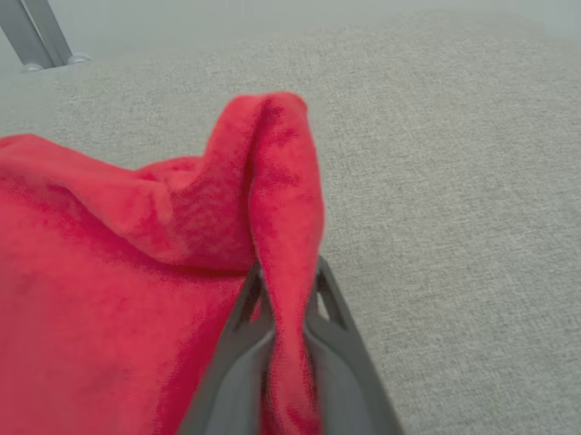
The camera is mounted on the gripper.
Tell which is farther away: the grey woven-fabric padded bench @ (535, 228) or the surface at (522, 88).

the surface at (522, 88)

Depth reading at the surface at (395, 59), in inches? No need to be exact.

12 inches

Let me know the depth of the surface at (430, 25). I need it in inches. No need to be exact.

14 inches

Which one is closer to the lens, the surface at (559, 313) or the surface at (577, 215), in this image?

the surface at (559, 313)

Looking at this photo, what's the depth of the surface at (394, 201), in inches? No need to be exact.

8 inches

